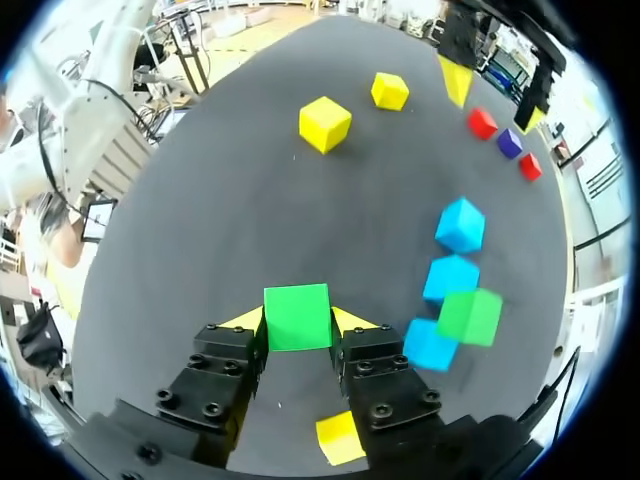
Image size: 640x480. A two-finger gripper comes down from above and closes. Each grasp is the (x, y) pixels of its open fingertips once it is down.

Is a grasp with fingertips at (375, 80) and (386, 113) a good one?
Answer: Yes

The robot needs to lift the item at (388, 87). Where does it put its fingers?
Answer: [[365, 93], [407, 101]]

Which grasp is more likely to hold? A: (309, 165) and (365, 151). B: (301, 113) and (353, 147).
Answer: B

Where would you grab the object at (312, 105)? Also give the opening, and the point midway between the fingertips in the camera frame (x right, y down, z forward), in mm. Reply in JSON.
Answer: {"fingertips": [[299, 142], [354, 132]], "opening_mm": 51, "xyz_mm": [18, -82, 166]}

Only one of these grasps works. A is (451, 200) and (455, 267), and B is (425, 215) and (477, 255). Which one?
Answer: B

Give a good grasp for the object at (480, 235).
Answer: [[432, 207], [472, 256]]

